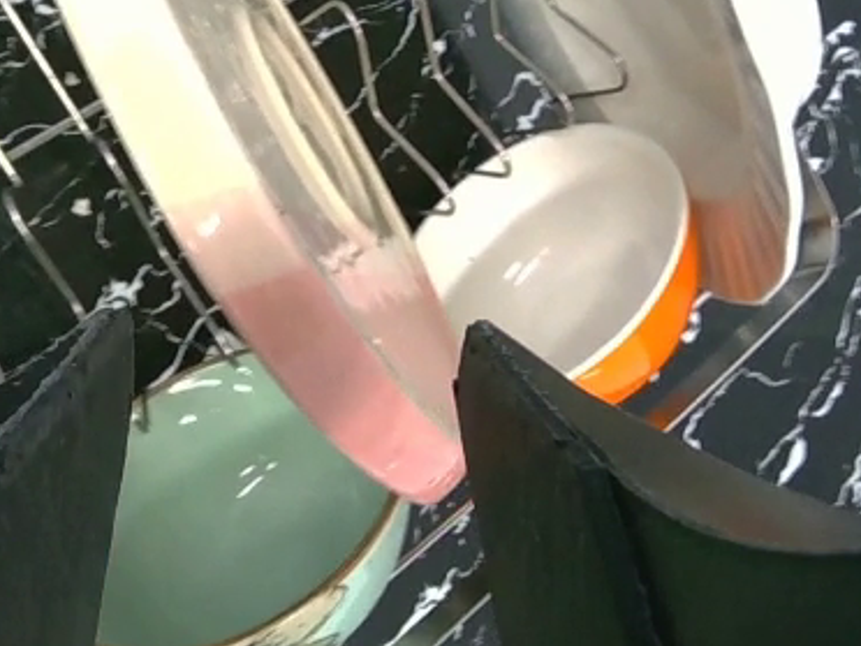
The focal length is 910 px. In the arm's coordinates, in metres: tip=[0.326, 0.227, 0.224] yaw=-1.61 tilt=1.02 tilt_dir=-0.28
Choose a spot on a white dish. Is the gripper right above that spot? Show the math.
White dish: pixel (246, 149)
Spot straight below the gripper: (268, 335)
Gap right in the image ~ -0.004 m
Gap up in the image ~ 0.032 m
Image right, in the arm's axes = (cos(yaw), sin(yaw)) = (cos(-1.61), sin(-1.61)) = (-0.039, -0.999)
Image up, in the arm's axes = (-sin(yaw), cos(yaw)) = (0.999, -0.039)
Move = gap right * image right + gap up * image up = -0.004 * (-0.039, -0.999) + 0.032 * (0.999, -0.039) = (0.032, 0.003) m
New position = tip + move = (0.326, 0.227) + (0.032, 0.003) = (0.358, 0.230) m
Distance to move = sqrt(0.032**2 + 0.003**2) = 0.032 m
Lined up (within 0.02 m)? 0.032 >= 0.02, so no
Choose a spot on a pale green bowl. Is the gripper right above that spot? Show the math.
Pale green bowl: pixel (260, 538)
Spot straight below the gripper: (268, 335)
Gap right in the image ~ 0.037 m
Gap up in the image ~ -0.065 m
Image right, in the arm's axes = (cos(yaw), sin(yaw)) = (cos(-1.61), sin(-1.61)) = (-0.039, -0.999)
Image up, in the arm's axes = (-sin(yaw), cos(yaw)) = (0.999, -0.039)
Move = gap right * image right + gap up * image up = 0.037 * (-0.039, -0.999) + (-0.065) * (0.999, -0.039) = (-0.066, -0.034) m
New position = tip + move = (0.326, 0.227) + (-0.066, -0.034) = (0.260, 0.193) m
Distance to move = sqrt((-0.066)**2 + (-0.034)**2) = 0.074 m
Lined up (within 0.02 m)? 0.074 >= 0.02, so no
